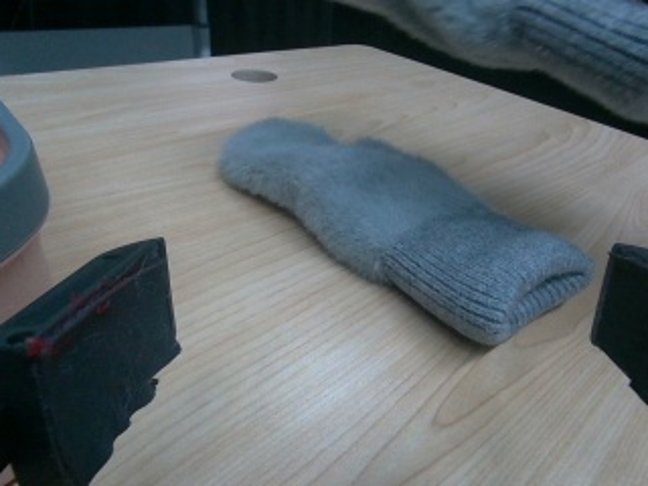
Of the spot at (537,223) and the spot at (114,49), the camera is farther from the spot at (114,49).
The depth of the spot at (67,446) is 2.4 in.
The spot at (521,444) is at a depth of 5.9 in.
